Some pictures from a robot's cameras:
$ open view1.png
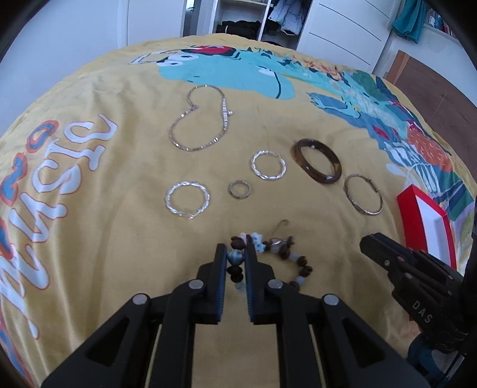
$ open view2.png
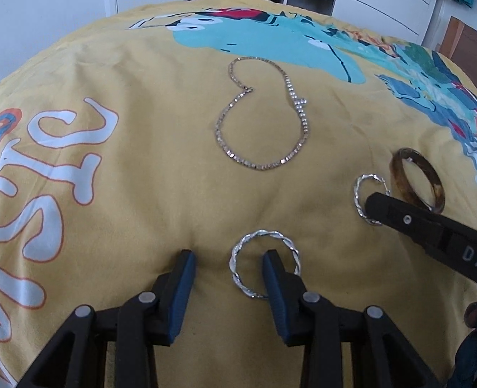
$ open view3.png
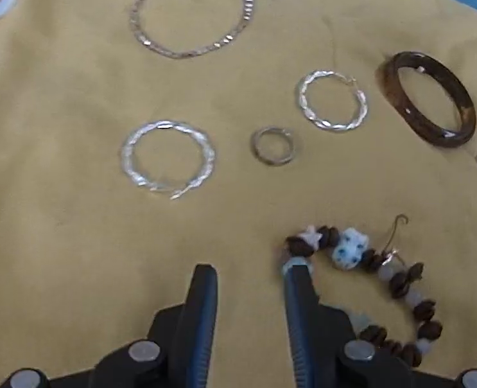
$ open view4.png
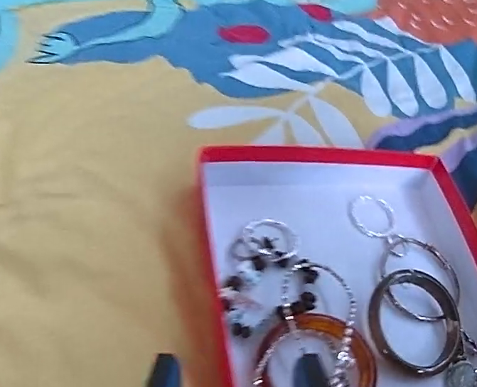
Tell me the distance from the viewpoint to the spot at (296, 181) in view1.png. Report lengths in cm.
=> 19.2
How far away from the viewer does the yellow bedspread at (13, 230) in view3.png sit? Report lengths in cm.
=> 13.2
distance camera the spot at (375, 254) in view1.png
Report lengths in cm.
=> 12.3
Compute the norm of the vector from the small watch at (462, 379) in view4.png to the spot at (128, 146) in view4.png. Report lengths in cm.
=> 30.7
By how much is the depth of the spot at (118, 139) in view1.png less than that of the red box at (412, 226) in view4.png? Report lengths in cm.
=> 15.5
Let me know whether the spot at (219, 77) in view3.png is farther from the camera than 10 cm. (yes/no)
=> yes
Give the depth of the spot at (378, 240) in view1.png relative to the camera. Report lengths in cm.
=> 12.6
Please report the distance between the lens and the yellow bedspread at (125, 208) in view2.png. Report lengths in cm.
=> 10.4
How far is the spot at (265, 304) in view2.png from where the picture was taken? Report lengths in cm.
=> 9.4
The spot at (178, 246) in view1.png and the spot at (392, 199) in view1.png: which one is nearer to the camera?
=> spot at (178, 246) in view1.png
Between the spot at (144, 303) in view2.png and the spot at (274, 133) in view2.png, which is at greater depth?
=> spot at (274, 133) in view2.png
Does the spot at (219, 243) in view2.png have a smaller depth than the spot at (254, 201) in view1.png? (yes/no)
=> yes
